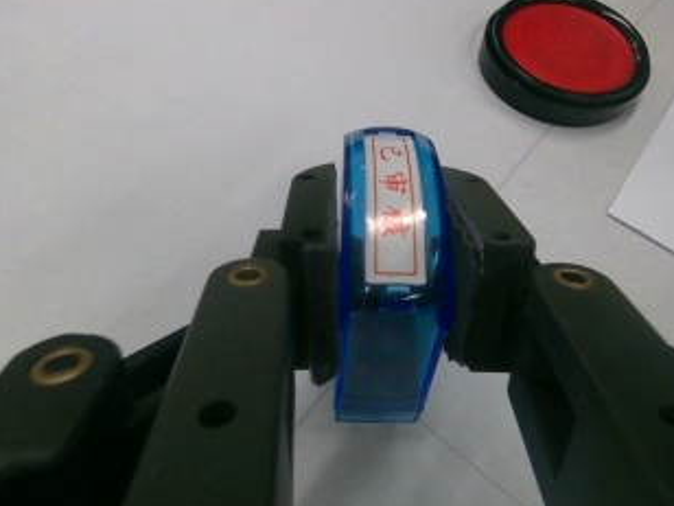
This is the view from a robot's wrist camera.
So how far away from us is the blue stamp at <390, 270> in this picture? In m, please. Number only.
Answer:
0.095
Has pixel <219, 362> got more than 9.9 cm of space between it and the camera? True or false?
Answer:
False
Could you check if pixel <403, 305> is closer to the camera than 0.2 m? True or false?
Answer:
True
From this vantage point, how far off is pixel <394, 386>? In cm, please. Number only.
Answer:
10.8
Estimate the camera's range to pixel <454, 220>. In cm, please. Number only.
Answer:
9.8
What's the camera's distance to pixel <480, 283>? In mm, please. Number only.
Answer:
86
